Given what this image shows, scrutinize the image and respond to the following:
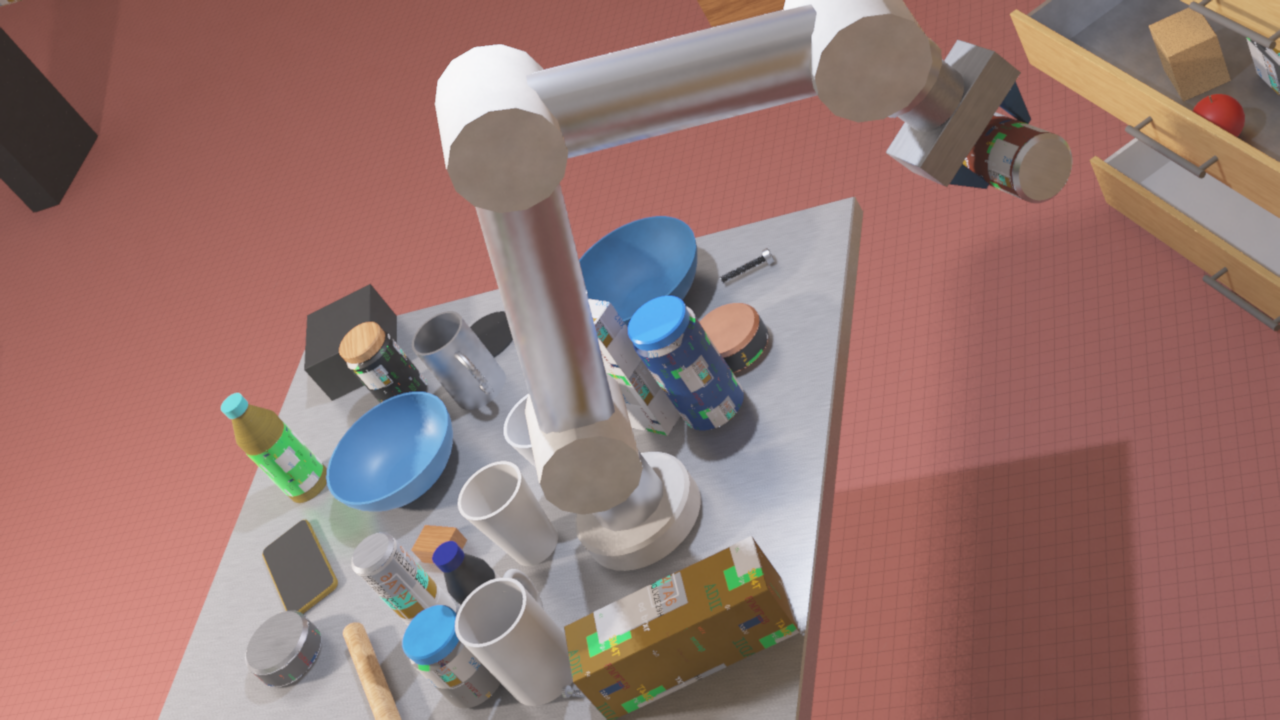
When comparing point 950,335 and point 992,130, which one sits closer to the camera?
point 992,130

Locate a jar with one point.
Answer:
(447, 658)

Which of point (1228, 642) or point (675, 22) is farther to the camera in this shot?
point (675, 22)

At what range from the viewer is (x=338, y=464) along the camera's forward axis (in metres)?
2.032

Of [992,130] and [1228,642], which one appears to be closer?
[992,130]

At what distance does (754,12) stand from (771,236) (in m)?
1.356

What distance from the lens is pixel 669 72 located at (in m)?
1.422

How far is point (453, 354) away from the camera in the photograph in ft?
6.545

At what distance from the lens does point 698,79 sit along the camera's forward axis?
142.2 cm

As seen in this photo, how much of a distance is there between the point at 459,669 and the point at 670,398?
0.370 metres

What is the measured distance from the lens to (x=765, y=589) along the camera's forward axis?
1.539m

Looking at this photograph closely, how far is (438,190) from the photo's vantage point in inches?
146.73

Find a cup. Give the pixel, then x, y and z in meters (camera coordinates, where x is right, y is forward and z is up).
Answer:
(508,513), at (-0.139, 1.751, -0.162)

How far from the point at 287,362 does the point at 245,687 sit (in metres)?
1.704

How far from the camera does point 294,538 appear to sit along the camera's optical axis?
203.7 cm

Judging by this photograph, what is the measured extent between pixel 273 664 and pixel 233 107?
295.4 cm

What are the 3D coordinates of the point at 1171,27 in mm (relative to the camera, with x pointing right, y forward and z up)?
(725, 2266, 453)

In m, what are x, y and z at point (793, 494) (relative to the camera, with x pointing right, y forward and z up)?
(0.158, 1.707, -0.138)

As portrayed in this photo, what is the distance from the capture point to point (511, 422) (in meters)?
1.827
